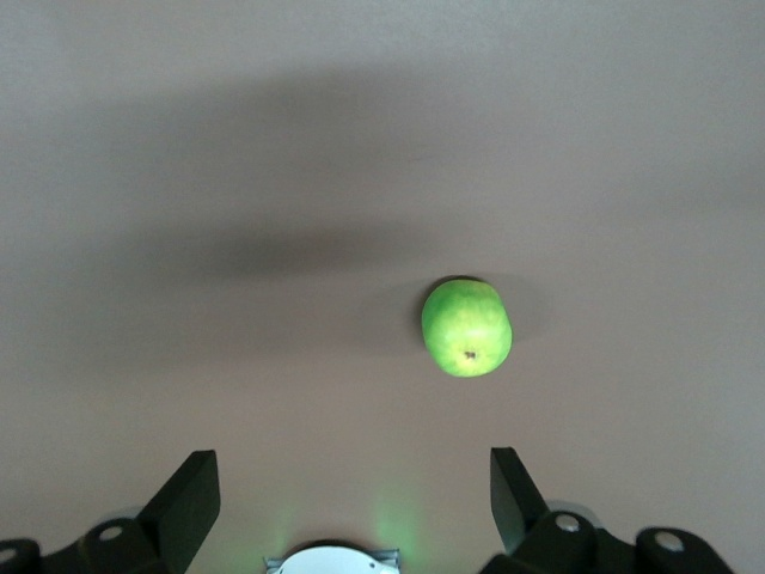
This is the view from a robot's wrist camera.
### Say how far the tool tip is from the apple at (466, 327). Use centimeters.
22.8 cm

